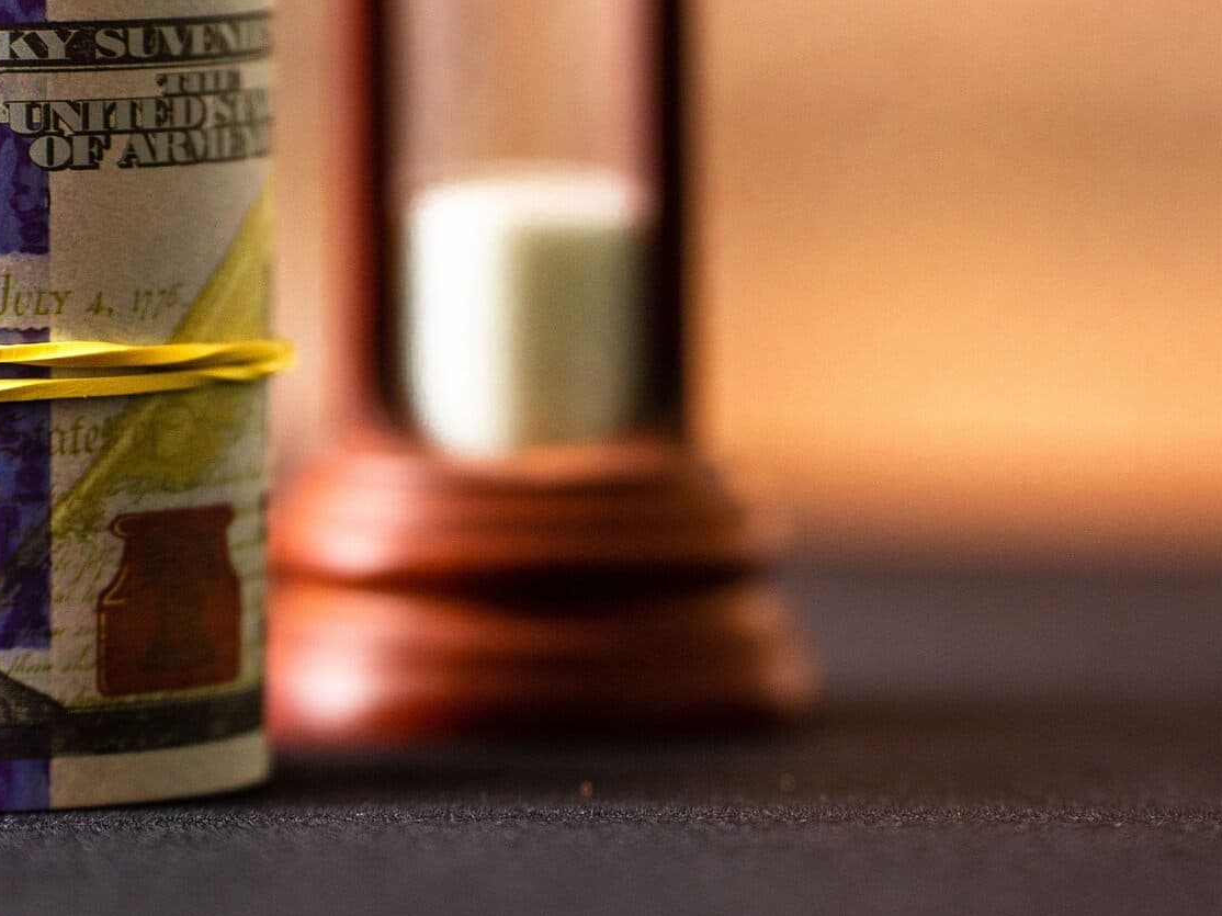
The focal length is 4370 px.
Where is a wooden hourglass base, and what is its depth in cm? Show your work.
Position in the image: (520, 599)
Opposite edges: (275, 590), (785, 608)
Size in pixels = √((785 − 275)² + (608 − 590)²) = 510 px
True size ≈ 4.5 cm
Distance = focal length × true size / size in pixels = 4370 × 4.5 / 510 = 38.6 cm
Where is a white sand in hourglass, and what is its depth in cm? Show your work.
Position in the image: (525, 306)
Opposite edges: (495, 456), (553, 166)
Size in pixels = √((553 − 495)² + (456 − 166)²) = 296 px
True size ≈ 2.7 cm
Distance = focal length × true size / size in pixels = 4370 × 2.7 / 296 = 39.9 cm
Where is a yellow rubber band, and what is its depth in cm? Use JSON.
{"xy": [58, 353], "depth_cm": 33.2}
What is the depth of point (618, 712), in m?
0.379
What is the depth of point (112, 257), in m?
0.335
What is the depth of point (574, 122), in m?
0.407
